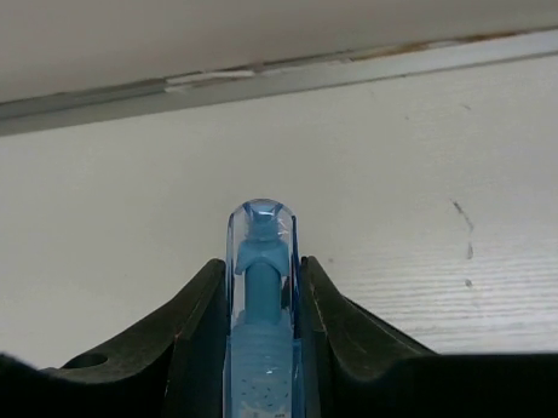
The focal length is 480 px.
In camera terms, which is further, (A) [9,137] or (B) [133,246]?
(A) [9,137]

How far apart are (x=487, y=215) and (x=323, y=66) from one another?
0.593 ft

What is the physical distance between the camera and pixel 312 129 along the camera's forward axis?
1.237 feet

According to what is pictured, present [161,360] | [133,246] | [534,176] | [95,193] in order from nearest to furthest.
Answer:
[161,360] < [534,176] < [133,246] < [95,193]

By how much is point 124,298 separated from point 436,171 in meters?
0.247

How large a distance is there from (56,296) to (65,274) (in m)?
0.018

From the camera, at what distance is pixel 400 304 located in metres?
0.316

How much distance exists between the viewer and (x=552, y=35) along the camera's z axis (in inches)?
14.78

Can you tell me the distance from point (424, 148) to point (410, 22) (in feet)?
0.357

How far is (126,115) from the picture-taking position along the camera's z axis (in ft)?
1.374

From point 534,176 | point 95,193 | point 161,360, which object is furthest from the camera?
point 95,193

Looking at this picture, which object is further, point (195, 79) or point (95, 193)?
point (195, 79)

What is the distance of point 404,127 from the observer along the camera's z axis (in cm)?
36.2

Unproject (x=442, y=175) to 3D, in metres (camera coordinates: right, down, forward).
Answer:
(0.117, -0.024, 0.342)

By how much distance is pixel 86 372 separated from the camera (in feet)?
0.211

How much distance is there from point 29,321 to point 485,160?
1.179ft

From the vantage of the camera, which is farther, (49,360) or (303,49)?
(303,49)

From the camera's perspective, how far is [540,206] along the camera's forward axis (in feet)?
1.051

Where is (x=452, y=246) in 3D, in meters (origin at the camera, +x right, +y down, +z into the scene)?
(0.117, 0.025, 0.323)

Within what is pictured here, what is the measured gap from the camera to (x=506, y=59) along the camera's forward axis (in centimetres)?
37.2

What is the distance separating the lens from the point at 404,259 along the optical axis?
32.6cm

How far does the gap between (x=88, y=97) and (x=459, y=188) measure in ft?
1.079

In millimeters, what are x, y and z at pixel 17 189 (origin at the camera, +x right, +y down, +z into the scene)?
(-226, -17, 411)
